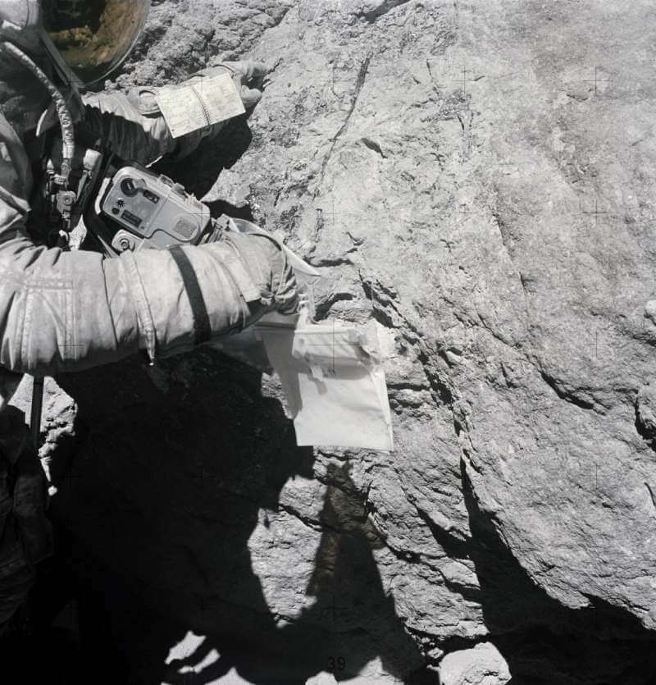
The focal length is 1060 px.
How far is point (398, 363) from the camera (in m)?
1.518
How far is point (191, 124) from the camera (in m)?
1.561
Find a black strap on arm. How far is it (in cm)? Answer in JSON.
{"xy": [193, 295], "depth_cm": 132.9}
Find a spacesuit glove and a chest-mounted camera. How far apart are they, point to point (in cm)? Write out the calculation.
Spacesuit glove: at (267, 270), depth ≈ 138.7 cm
Chest-mounted camera: at (152, 211), depth ≈ 150.5 cm
Difference across the image ≈ 19.5 cm
Depth difference = 150.5 - 138.7 = 11.8 cm
Straight-line distance = √(difference across the image² + depth difference²) = √(19.5² + 11.8²) = 22.8 cm
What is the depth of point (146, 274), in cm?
132.9
